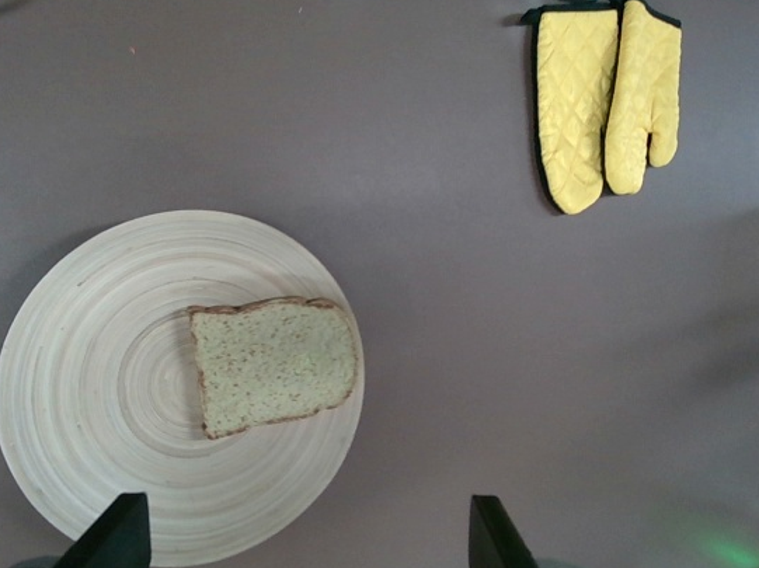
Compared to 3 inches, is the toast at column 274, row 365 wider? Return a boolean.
True

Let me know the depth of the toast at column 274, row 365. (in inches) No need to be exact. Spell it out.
Nineteen inches.

